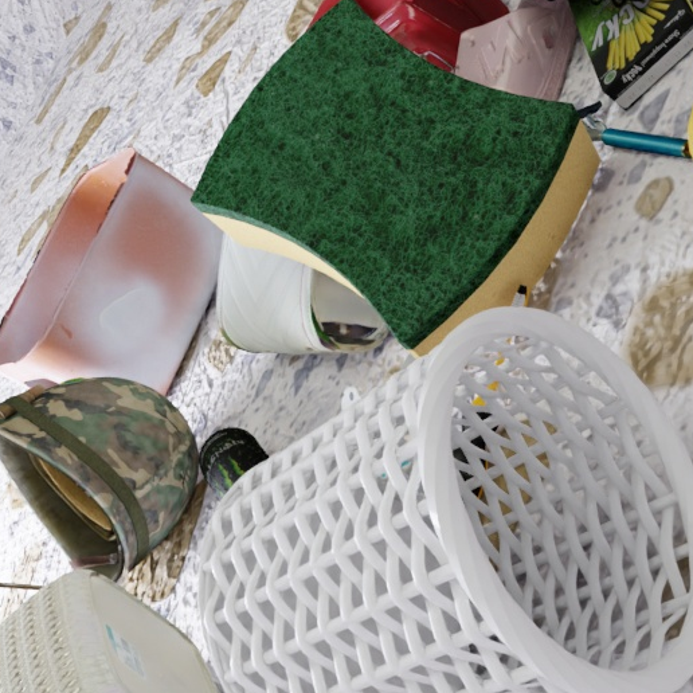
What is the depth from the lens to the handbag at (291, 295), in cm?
104.9
